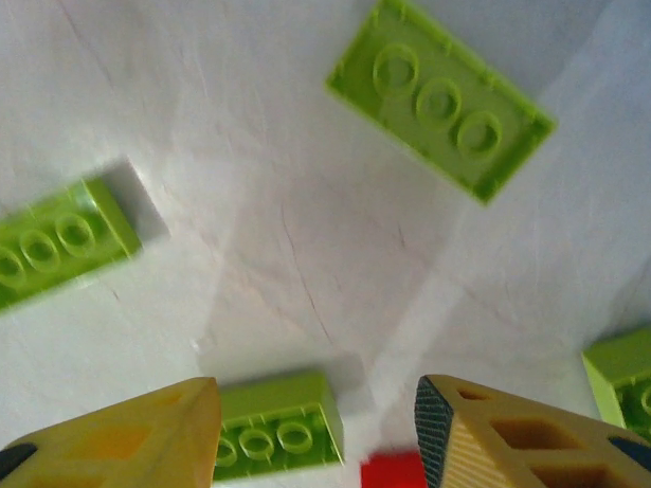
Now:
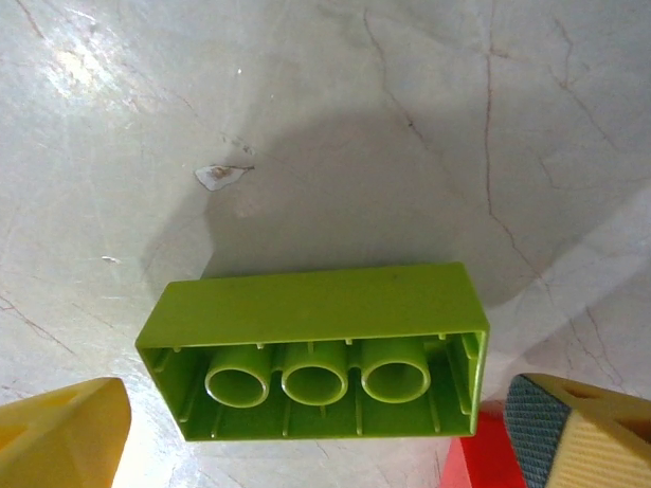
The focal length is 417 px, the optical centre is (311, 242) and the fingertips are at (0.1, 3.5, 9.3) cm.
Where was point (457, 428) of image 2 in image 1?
[333, 460]
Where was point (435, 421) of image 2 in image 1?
[321, 459]
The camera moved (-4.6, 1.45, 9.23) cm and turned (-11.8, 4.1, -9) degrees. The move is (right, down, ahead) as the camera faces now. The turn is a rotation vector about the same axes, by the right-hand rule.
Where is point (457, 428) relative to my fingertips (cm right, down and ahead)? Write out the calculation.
Same point in image 1: (333, 460)
Lens distortion: small
Without the rotation = (333, 460) rotated by (11.8, -4.1, 9) degrees = (277, 359)
Disparity in x = 277 - 457 = -180 px
Pixels from centre = 277 - 311 = -34 px
Depth = (focal length · move right - pixels from centre · move ahead) / disparity = (417 · (-4.6) - (-34) · 9.23) / (-180) = (-1918.2 - (-313.82)) / (-180) = -1604.38 / (-180) = 8.9 cm
Right of the camera = (x - centre x) · depth / focal length = (457 - 311) · 8.9 / 417 = 3.1 cm
Down from the camera = (y - centre y) · depth / focal length = (428 - 242) · 8.9 / 417 = 4.0 cm
From the fingertips = (right, down, depth) - fingertips = (3.1, 4.0, 8.9) - (0.1, 3.5, 9.3) = (3.0, 0.5, -0.4) cm
Between the fingers? maybe
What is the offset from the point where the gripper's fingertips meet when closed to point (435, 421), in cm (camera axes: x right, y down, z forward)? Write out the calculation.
Same point in image 1: (321, 459)
Lens distortion: small
Without the rotation = (321, 459) rotated by (11.8, -4.1, 9) degrees = (266, 357)
Disparity in x = 266 - 435 = -169 px
Pixels from centre = 266 - 311 = -45 px
Depth = (focal length · move right - pixels from centre · move ahead) / disparity = (417 · (-4.6) - (-45) · 9.23) / (-169) = (-1918.2 - (-415.35)) / (-169) = -1502.85 / (-169) = 8.9 cm
Right of the camera = (x - centre x) · depth / focal length = (435 - 311) · 8.9 / 417 = 2.6 cm
Down from the camera = (y - centre y) · depth / focal length = (421 - 242) · 8.9 / 417 = 3.8 cm
From the fingertips = (right, down, depth) - fingertips = (2.6, 3.8, 8.9) - (0.1, 3.5, 9.3) = (2.5, 0.3, -0.4) cm
Between the fingers? maybe
